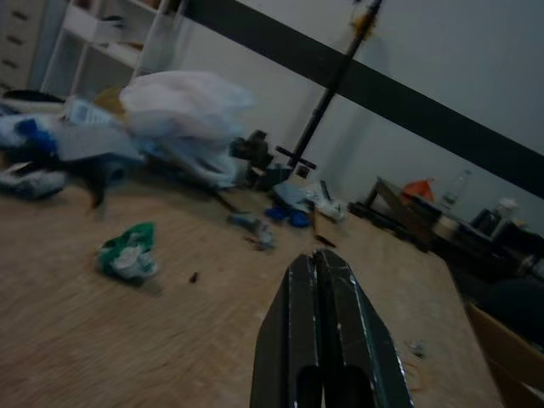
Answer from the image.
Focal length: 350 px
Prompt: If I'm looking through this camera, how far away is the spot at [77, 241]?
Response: In camera coordinates, the spot at [77, 241] has a depth of 264 millimetres.

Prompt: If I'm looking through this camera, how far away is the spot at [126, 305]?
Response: In camera coordinates, the spot at [126, 305] has a depth of 230 millimetres.

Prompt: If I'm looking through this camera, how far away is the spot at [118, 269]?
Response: In camera coordinates, the spot at [118, 269] has a depth of 248 millimetres.

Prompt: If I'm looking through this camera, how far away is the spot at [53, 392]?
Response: In camera coordinates, the spot at [53, 392] has a depth of 159 millimetres.

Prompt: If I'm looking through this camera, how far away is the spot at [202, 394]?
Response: In camera coordinates, the spot at [202, 394] has a depth of 193 millimetres.

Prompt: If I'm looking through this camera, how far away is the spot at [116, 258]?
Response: In camera coordinates, the spot at [116, 258] has a depth of 255 millimetres.

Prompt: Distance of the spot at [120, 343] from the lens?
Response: The camera is separated from the spot at [120, 343] by 202 millimetres.

